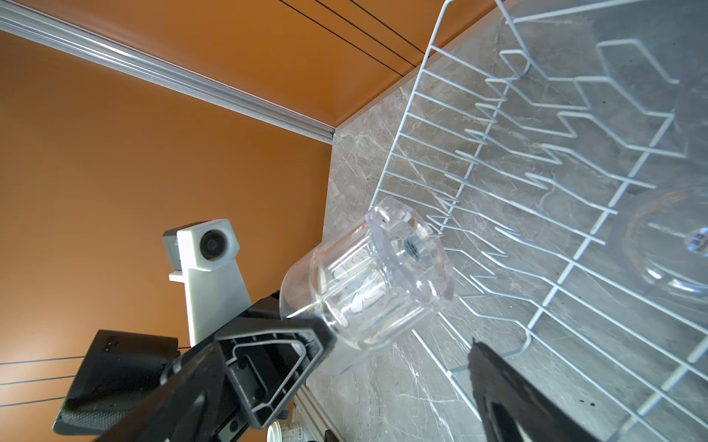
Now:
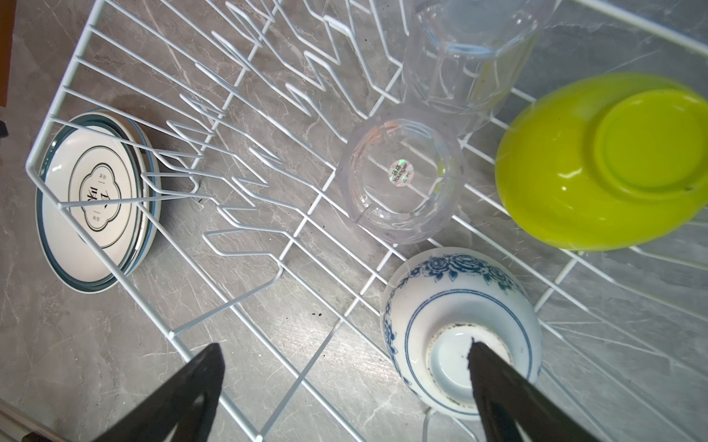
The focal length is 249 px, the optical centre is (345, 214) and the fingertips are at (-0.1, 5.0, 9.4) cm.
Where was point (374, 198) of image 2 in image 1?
[665, 268]
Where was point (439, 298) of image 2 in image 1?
out of view
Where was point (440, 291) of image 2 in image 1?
out of view
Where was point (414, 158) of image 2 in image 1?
out of view
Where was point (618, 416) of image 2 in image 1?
out of view
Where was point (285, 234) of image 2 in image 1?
[531, 302]
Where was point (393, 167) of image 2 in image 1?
[693, 236]
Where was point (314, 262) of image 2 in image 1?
[575, 336]
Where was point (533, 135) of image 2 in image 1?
out of view
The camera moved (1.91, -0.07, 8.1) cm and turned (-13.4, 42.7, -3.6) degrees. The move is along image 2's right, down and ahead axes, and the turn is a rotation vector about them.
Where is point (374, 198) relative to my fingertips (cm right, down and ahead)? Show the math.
Same point in image 1: (665, 268)
Lens distortion: small
Corrected for the turn = (665, 268) rotated by (13.4, -42.7, 3.6) degrees = (383, 205)
Shift in x = 383 - 374 = 9 px, too small to triangulate
Depth: about 13.4 cm
Right of the camera = (x - centre x) * depth / focal length = (374 - 345) * 13.4 / 249 = 1.6 cm
Down from the camera = (y - centre y) * depth / focal length = (198 - 214) * 13.4 / 249 = -0.9 cm
From the fingertips = (right, down, depth) - fingertips = (1.6, -0.9, 13.4) - (-0.1, 5.0, 9.4) = (1.7, -5.9, 4.0) cm
Between the fingers? no
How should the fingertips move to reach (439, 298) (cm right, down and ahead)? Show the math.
Same point in image 1: out of view, so can't triangulate
Depth: about 16.3 cm
Right of the camera: about 6.2 cm
Down from the camera: about 5.1 cm
From the fingertips = (right, down, depth) - fingertips = (6.2, 5.1, 16.3) - (-0.1, 5.0, 9.4) = (6.3, 0.1, 6.9) cm
Between the fingers? no
